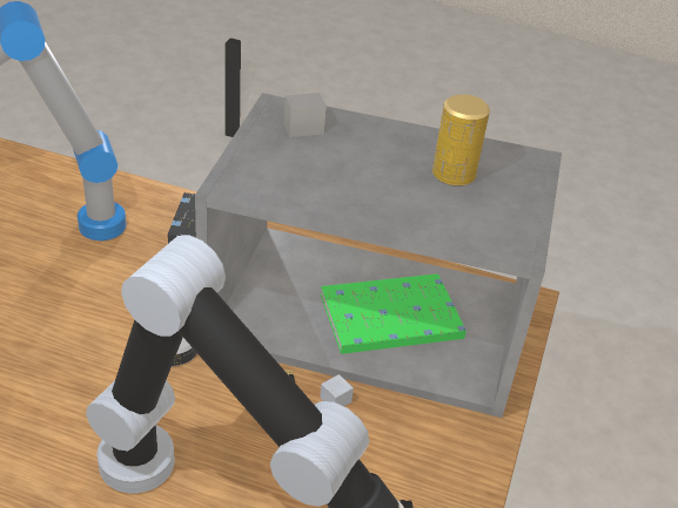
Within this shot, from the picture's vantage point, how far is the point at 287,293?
1.611m

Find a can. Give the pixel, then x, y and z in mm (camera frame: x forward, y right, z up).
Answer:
[461, 140], at (1352, 175, 163)

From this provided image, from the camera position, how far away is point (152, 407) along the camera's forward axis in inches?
47.93

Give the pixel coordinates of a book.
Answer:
(391, 313)

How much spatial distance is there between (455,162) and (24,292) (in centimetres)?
76.1

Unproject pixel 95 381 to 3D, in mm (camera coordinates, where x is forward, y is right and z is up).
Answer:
(1444, -376, -198)

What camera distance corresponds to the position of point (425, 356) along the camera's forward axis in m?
1.522

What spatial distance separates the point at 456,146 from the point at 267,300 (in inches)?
17.36

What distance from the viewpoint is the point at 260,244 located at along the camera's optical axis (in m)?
1.709

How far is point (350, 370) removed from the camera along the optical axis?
4.869ft

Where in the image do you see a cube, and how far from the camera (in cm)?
(336, 391), 142.3 cm

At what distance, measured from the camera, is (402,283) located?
1627 mm

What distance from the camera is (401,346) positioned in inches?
60.39

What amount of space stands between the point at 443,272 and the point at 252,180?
46.4 centimetres

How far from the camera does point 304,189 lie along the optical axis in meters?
1.371

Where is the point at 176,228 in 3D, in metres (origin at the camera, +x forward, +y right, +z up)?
(1.633, -0.282, 0.045)

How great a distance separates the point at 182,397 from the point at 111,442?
0.206m
